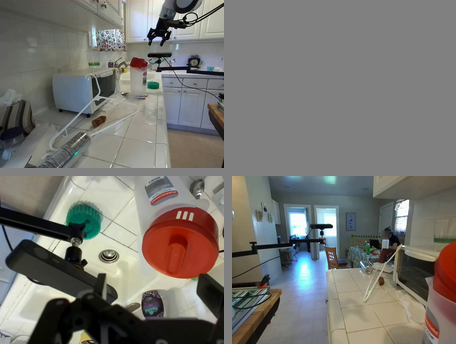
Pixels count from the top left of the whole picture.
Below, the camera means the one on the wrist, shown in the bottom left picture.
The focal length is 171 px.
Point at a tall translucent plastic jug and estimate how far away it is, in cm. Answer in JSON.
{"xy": [157, 207], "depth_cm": 29.0}
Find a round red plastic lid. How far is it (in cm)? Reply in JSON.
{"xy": [180, 243], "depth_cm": 25.3}
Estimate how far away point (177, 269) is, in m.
0.290
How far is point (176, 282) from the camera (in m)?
0.790
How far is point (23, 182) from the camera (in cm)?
140.5
